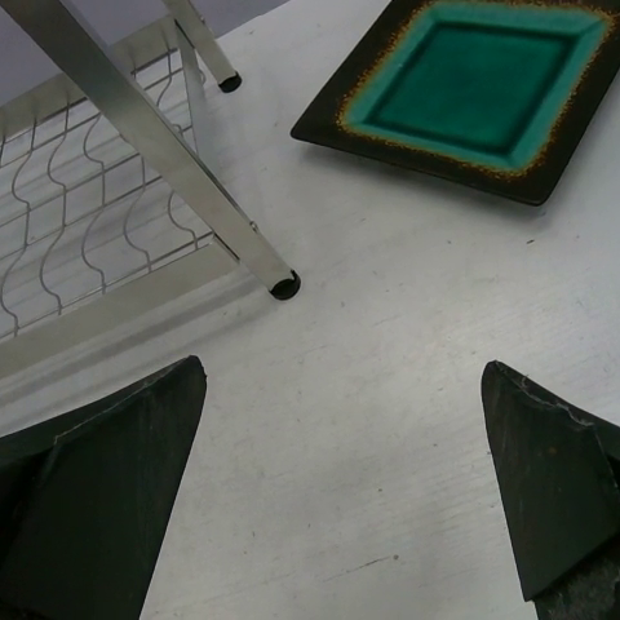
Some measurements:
Along the gripper's pointing direction, the brown square teal-centred plate at 478,93 lies ahead of the fingertips by 284 millimeters.
To line up with the brown square teal-centred plate at 478,93, the gripper must shift right.
